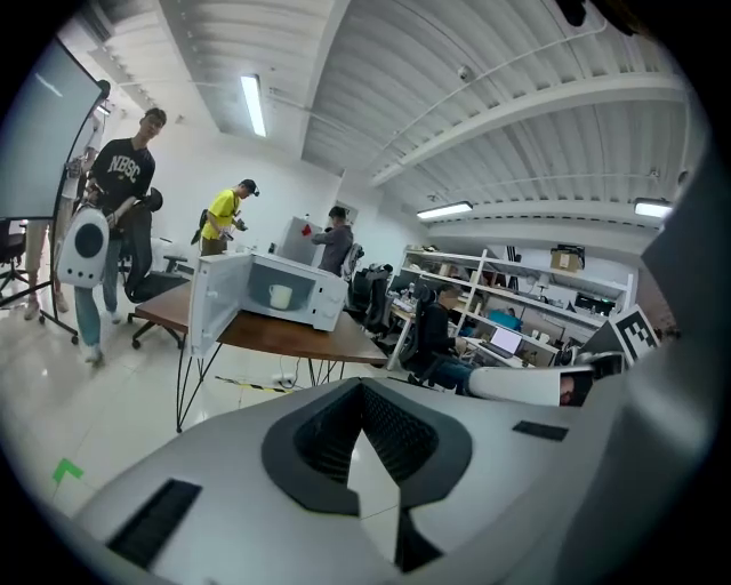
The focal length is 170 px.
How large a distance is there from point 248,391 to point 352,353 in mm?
986

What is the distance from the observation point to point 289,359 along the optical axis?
5.218 feet

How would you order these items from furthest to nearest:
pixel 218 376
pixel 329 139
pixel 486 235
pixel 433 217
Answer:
pixel 433 217, pixel 486 235, pixel 329 139, pixel 218 376

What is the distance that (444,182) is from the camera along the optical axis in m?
2.450

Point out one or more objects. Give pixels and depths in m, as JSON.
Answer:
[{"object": "cup", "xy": [281, 296], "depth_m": 0.700}]

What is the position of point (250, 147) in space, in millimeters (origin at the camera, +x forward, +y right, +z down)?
(2253, -2039, -2575)

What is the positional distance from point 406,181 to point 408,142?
1002 mm

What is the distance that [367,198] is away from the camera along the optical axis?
3.251 metres

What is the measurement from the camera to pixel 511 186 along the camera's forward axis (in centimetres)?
178.7

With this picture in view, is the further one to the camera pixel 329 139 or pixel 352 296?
pixel 352 296

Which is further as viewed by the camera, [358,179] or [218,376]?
[358,179]

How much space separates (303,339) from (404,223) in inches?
152.72

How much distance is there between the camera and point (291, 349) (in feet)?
1.817

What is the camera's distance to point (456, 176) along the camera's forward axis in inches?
85.75

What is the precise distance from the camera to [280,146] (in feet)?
8.066

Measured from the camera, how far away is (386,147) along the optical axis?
6.945 ft

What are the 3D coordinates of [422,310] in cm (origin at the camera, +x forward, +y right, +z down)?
(153.7, 54.1, 18.8)

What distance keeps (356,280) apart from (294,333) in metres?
2.771
